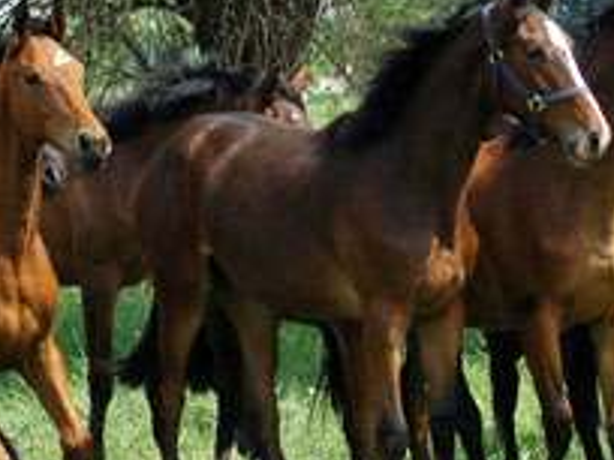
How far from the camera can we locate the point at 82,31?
1044 inches

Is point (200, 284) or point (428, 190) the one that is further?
point (200, 284)

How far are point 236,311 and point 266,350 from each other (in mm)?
272

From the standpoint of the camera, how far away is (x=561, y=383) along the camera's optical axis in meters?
12.4

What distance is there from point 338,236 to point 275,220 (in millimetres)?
682

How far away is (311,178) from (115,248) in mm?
5852

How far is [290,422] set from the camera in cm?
1903

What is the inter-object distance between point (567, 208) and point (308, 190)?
43.9 inches

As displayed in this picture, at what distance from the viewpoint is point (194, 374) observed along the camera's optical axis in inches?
623

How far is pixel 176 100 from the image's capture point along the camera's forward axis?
17899 millimetres

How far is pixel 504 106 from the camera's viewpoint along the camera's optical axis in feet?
37.9

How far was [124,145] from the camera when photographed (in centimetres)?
1800

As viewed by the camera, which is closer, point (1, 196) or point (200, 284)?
point (1, 196)

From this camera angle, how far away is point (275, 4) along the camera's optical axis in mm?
27539

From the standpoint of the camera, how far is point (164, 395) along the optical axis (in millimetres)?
14935

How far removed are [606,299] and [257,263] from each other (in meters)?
1.59

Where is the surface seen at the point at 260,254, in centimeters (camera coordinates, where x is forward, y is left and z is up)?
(1275, 19, -10)

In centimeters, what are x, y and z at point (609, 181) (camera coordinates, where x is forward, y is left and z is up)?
(1197, -119, 19)

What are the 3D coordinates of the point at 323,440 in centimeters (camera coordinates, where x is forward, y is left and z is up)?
(1726, -9, -119)

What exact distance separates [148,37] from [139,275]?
39.2ft

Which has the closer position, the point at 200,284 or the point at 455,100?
the point at 455,100
